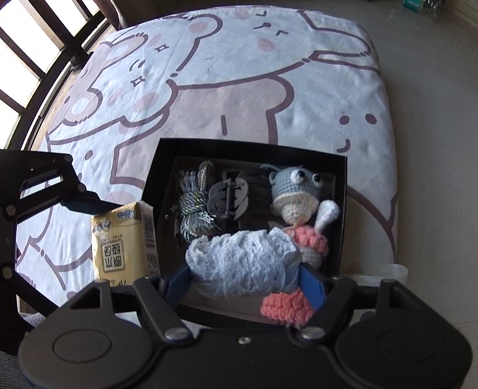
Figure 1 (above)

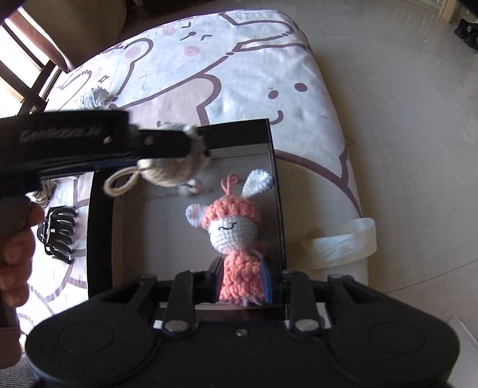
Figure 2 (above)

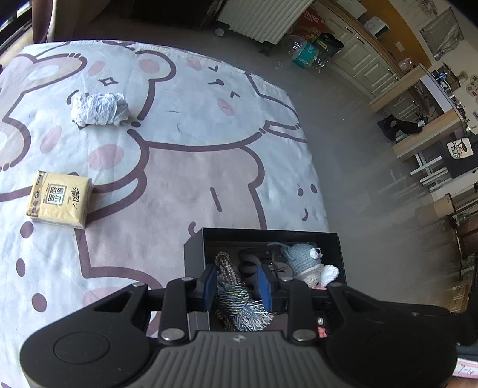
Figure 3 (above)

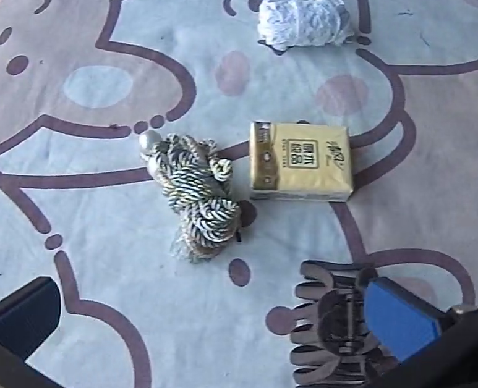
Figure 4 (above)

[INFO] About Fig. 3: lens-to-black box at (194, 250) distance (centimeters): 21
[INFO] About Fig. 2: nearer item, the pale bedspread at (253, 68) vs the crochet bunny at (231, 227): crochet bunny
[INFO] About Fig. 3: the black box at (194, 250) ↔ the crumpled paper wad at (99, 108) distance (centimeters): 22
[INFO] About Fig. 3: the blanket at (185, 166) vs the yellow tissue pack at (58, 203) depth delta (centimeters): 12
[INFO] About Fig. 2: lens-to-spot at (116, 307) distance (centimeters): 6
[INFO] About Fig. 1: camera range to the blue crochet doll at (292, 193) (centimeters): 21
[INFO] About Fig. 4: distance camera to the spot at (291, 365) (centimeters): 30
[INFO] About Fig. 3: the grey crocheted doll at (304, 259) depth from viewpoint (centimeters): 27
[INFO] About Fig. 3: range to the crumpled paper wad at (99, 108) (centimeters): 22
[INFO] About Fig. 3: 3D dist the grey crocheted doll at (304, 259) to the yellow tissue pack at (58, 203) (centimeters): 29
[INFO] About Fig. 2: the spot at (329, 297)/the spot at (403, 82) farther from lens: spot at (403, 82)
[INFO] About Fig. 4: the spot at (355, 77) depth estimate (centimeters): 39
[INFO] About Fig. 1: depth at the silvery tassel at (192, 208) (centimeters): 24
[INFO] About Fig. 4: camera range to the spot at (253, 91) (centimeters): 38
